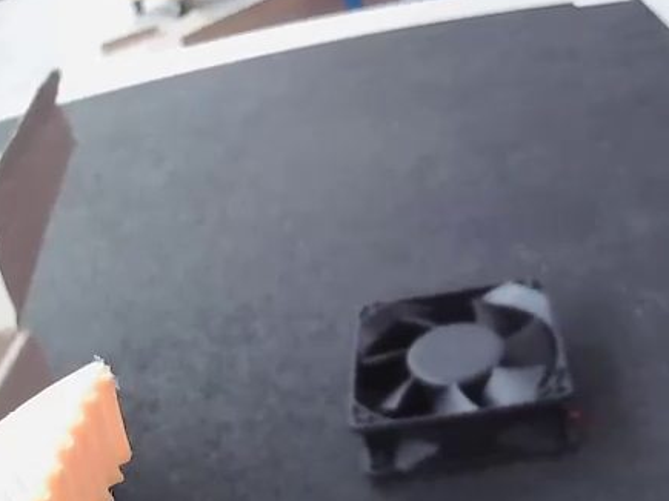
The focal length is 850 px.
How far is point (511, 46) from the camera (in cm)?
81.8
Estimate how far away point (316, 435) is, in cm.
39.1
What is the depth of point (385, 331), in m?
0.404
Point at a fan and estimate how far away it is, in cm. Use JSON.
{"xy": [460, 378], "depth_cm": 35.9}
